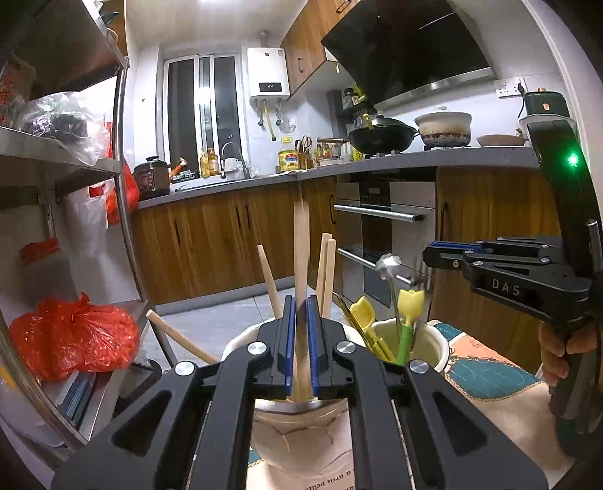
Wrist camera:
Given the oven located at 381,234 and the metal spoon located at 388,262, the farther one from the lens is the oven.
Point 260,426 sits 0.094 m from the camera.
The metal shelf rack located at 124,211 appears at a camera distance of 0.528 m.
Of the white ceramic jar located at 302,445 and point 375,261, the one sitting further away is point 375,261.
